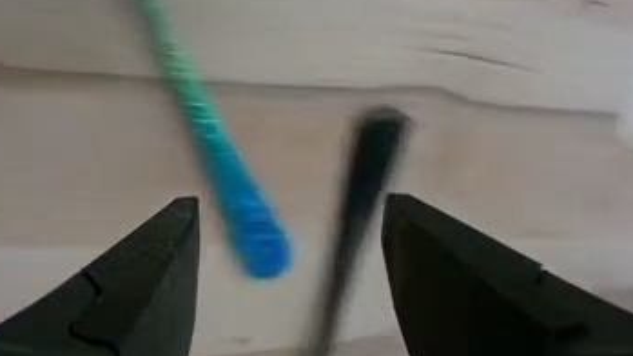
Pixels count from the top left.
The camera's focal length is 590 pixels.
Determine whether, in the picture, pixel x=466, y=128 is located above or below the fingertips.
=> Above.
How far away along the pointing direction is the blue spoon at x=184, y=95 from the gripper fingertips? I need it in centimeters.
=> 5.2
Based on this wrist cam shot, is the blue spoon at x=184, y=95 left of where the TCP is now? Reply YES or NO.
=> YES.
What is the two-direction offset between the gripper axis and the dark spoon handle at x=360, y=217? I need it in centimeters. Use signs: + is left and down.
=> [-3.0, 4.3]
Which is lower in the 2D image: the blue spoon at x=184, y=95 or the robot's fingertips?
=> The robot's fingertips.
